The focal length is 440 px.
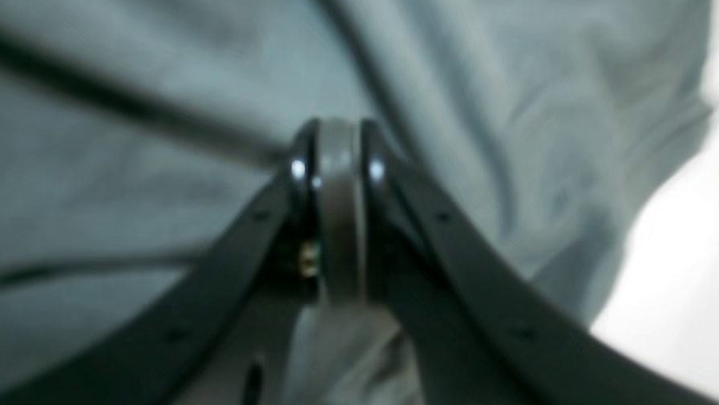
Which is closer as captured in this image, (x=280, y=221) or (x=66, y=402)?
(x=66, y=402)

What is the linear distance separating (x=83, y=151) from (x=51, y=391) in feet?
0.35

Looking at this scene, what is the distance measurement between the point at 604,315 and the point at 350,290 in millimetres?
158

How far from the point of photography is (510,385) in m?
0.06

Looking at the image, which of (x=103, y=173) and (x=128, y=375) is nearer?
(x=128, y=375)

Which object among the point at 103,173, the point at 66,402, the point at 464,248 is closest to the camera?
the point at 66,402

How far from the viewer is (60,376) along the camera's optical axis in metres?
0.05

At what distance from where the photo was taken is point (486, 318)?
2.41 inches

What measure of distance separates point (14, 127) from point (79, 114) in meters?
0.02

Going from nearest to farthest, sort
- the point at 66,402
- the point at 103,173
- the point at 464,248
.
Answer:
1. the point at 66,402
2. the point at 464,248
3. the point at 103,173

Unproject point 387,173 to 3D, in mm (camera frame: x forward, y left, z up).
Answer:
(94, -6, 6)

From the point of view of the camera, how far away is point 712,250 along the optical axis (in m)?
0.21

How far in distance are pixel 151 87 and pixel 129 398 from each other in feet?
0.36

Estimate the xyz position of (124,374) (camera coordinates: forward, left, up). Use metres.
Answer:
(0.051, 0.027, -0.020)

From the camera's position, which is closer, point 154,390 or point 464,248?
point 154,390

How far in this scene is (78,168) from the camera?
5.26 inches

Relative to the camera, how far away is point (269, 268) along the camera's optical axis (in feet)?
0.25

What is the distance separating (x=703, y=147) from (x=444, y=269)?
0.21m

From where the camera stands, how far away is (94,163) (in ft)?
0.44

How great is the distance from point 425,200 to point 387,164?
13 millimetres

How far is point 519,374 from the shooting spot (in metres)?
0.05

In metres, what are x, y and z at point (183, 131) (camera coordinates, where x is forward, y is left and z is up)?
(0.137, 0.055, 0.023)

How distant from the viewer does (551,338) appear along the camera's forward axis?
58mm
